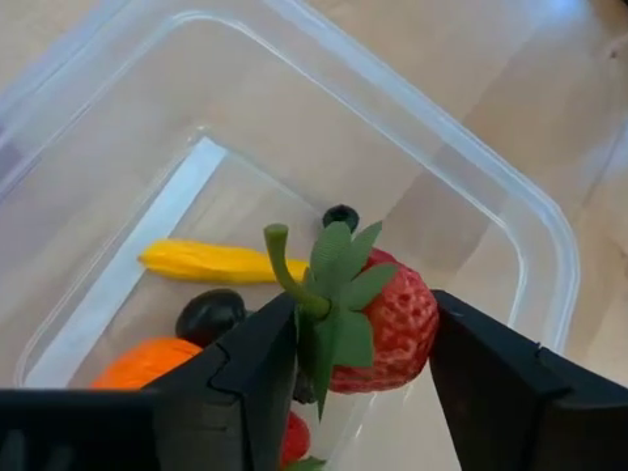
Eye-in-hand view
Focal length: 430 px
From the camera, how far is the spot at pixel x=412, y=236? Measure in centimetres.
20.5

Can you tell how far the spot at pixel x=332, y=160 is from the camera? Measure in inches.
7.8

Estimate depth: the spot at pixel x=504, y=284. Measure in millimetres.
219

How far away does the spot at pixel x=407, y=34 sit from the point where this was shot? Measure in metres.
0.235

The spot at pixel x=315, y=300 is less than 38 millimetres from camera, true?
No.

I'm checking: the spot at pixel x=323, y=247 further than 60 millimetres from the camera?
Yes.

